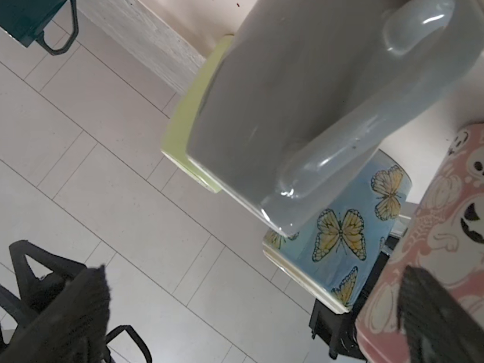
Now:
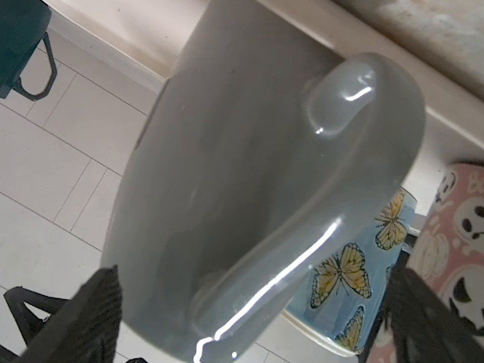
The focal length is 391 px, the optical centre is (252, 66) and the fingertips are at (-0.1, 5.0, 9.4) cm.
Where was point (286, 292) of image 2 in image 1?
[363, 156]
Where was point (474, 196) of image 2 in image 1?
out of view
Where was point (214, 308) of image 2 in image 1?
[299, 168]
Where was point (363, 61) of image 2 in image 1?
out of view
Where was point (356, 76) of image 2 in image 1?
[435, 4]
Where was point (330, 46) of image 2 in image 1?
out of view
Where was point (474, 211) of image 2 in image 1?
out of view
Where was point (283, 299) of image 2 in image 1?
[356, 167]
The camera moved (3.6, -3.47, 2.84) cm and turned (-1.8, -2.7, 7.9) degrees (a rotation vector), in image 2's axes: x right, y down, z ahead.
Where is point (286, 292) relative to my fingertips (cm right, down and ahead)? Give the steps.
Match in image 1: (363, 156)
Lens distortion: small
Without the rotation = (363, 156) rotated by (1.8, 2.7, -7.9) degrees = (393, 127)
Shift in y = 127 − 292 = -165 px
Pixels from centre = 127 − 66 = 61 px
Depth = (focal length × move down − pixels from centre × move ahead) / shift = (391 × (-3.47) − 61 × 2.84) / (-165) = (-1356.77 − 173.24) / (-165) = -1530.01 / (-165) = 9.3 cm
Right of the camera ≈ 0.8 cm
Down from the camera ≈ 5.0 cm
From the fingertips = (right, down, depth) − fingertips = (0.8, 5.0, 9.3) − (-0.1, 5.0, 9.4) = (0.9, 0.0, -0.1) cm
Between the fingers? yes
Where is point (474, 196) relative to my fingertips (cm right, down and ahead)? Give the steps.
Match in image 1: out of view, so can't triangulate
Depth by eye ≈ 15.5 cm
Right of the camera ≈ 8.9 cm
Down from the camera ≈ 4.8 cm
From the fingertips = (right, down, depth) − fingertips = (8.9, 4.8, 15.5) − (-0.1, 5.0, 9.4) = (9.0, -0.2, 6.1) cm
Between the fingers? no
